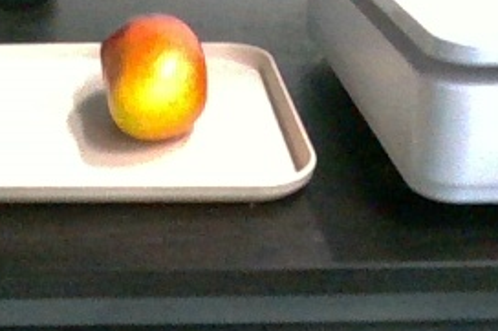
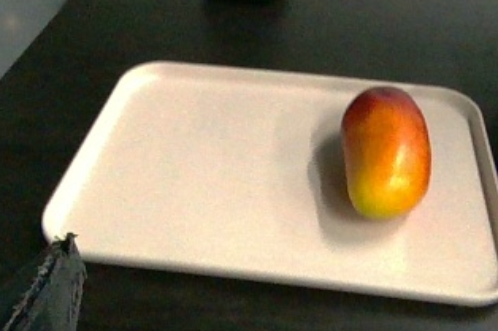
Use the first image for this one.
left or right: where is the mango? left
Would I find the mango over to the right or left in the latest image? right
